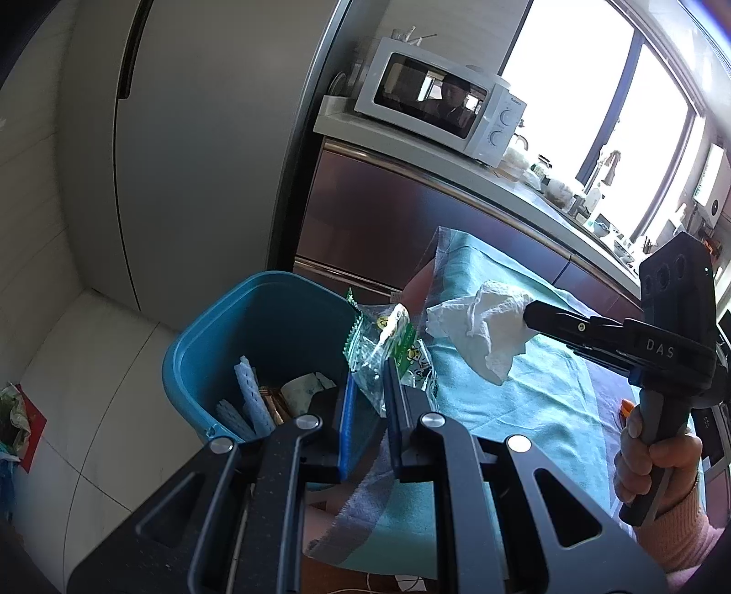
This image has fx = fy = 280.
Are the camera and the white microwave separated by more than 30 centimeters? yes
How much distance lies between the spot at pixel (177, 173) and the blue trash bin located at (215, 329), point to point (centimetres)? 47.7
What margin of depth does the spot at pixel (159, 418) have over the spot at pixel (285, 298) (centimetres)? 31.3
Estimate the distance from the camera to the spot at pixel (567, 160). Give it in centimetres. 103.2
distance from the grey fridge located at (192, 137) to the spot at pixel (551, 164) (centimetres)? 133.0
